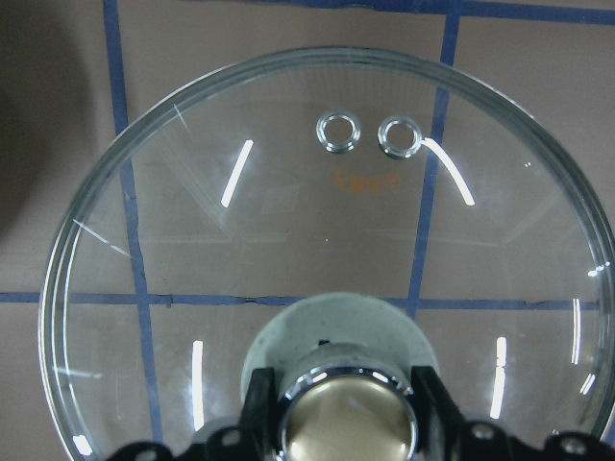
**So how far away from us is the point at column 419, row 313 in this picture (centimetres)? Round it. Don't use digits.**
thirty-nine centimetres

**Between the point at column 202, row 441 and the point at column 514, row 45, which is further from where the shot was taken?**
the point at column 514, row 45

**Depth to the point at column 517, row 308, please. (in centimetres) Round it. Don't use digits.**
thirty-eight centimetres

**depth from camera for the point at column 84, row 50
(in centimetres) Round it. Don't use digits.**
thirty-one centimetres

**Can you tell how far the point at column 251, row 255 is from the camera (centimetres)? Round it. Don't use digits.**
thirty-six centimetres

